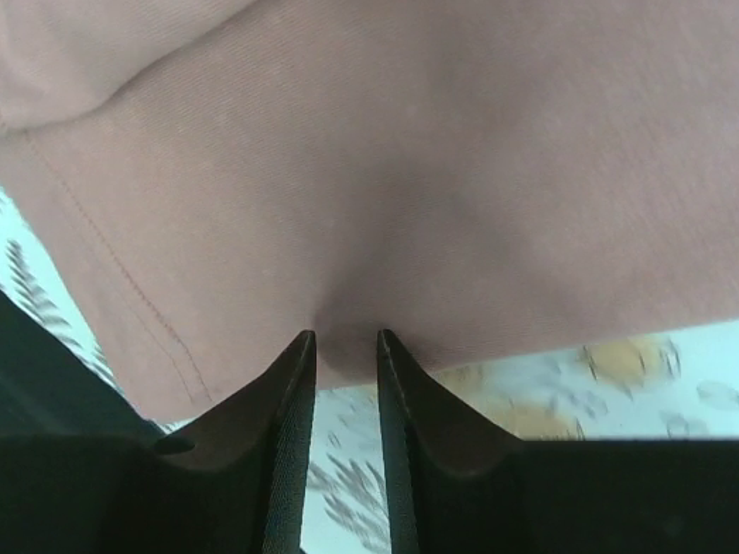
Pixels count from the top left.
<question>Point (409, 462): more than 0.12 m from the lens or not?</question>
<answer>No</answer>
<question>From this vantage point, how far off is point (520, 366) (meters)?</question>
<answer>I'd say 0.142 m.</answer>
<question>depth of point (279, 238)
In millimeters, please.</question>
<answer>139 mm or so.</answer>
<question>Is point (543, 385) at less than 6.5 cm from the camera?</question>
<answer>No</answer>
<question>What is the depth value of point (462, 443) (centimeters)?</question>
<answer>7.7 cm, roughly.</answer>
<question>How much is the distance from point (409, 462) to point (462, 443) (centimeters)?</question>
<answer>Around 0.9 cm.</answer>
